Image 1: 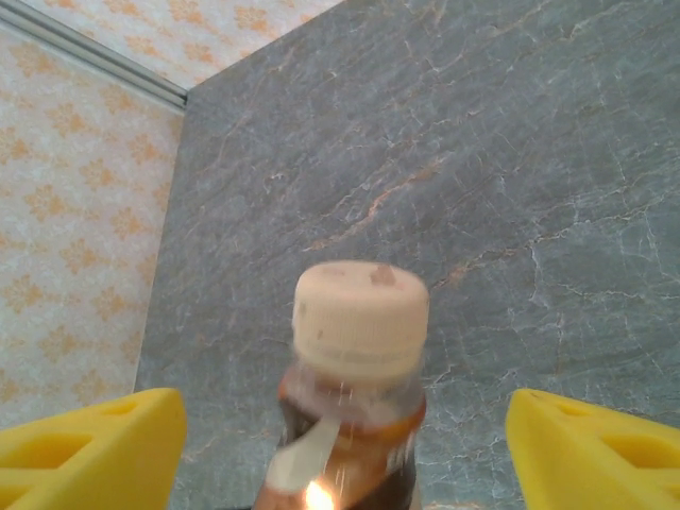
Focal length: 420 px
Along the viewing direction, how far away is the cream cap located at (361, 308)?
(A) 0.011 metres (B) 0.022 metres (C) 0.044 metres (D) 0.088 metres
D
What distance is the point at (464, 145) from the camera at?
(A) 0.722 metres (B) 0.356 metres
B
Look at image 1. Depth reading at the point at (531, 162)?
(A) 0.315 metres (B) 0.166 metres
A
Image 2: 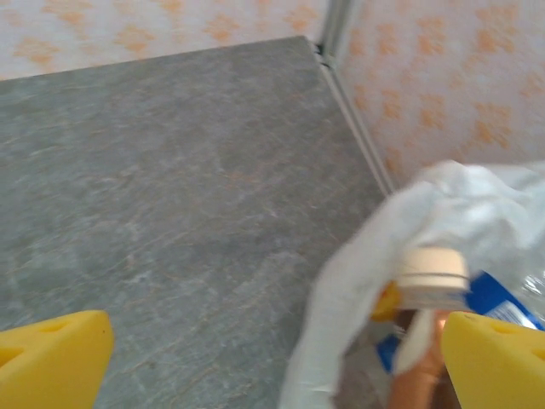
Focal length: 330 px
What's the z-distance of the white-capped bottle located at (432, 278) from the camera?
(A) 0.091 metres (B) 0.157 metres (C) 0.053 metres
B
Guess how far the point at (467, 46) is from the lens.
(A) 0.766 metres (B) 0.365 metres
B
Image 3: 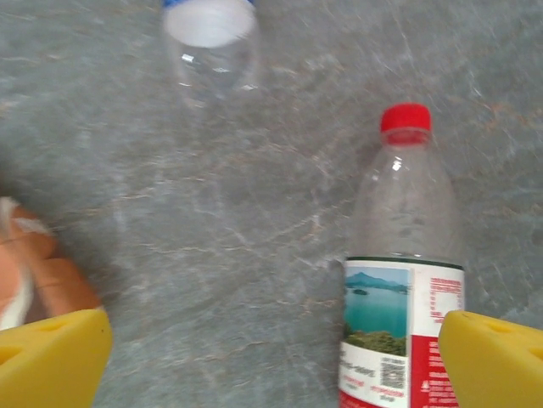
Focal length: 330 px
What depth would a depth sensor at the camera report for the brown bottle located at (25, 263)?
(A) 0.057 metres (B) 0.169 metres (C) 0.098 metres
B
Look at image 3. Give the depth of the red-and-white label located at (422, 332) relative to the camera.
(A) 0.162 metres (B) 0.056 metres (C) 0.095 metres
A
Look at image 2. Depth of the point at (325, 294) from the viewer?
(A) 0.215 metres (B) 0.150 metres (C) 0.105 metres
B
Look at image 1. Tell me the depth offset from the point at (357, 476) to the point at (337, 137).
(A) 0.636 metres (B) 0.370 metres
B
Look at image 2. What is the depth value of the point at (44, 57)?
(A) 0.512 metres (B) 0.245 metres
A
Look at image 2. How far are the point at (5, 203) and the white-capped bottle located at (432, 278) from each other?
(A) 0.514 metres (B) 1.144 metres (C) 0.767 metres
A
